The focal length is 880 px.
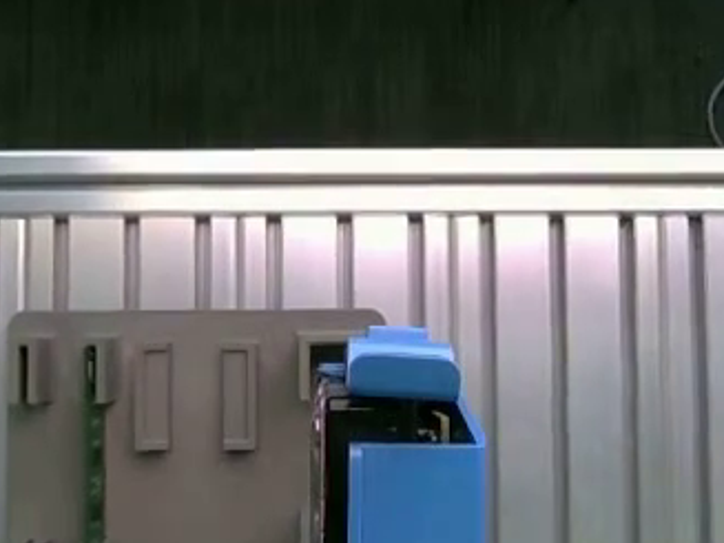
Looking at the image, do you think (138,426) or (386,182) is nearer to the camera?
(138,426)

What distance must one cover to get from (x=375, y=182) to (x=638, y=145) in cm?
96.1

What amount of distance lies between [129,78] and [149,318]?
0.926 m

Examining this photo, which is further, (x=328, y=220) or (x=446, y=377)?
(x=328, y=220)

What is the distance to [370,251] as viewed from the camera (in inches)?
19.38

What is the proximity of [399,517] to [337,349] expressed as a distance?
0.346m

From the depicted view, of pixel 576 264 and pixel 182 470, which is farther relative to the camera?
pixel 576 264

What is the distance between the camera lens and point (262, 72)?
1.323m

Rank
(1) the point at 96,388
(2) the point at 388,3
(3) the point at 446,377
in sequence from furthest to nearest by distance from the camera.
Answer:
(2) the point at 388,3 > (1) the point at 96,388 > (3) the point at 446,377

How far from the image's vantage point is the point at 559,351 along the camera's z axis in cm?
49.7

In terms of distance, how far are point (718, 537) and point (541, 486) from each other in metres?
0.104

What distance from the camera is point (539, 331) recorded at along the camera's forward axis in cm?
49.4

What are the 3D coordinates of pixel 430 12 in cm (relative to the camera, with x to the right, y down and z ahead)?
(10.3, -39.2, 134.8)

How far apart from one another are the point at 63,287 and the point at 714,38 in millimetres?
1200

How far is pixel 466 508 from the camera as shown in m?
0.120

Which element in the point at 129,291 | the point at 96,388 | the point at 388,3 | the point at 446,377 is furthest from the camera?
the point at 388,3

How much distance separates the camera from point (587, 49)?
53.60 inches

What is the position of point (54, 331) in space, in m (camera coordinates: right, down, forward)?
(-0.167, 0.033, 0.467)

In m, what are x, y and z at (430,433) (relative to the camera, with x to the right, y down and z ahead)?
(0.010, 0.025, 0.134)

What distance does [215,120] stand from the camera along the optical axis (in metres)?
1.312

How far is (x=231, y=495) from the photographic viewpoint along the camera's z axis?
468 mm

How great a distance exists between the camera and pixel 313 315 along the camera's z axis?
48.1 centimetres

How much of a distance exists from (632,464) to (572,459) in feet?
0.112
